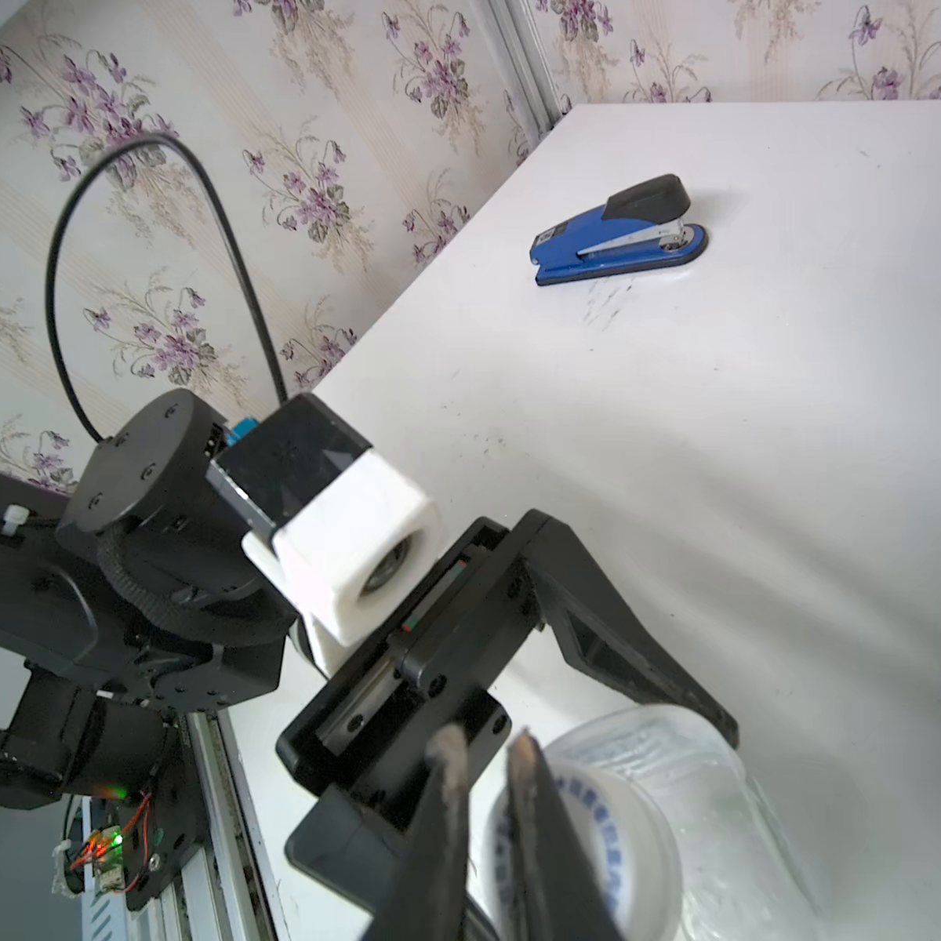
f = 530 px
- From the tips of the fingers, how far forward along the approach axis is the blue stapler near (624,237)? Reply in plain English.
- Along where the gripper points, the separation between its tips and the blue stapler near (624,237) is 0.420 m.
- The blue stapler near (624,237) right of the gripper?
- yep
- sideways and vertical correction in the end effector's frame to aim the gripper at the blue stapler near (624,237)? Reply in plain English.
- In the tool frame, pointing the fingers straight at the blue stapler near (624,237) calls for a shift of 0.118 m right and 0.051 m up.
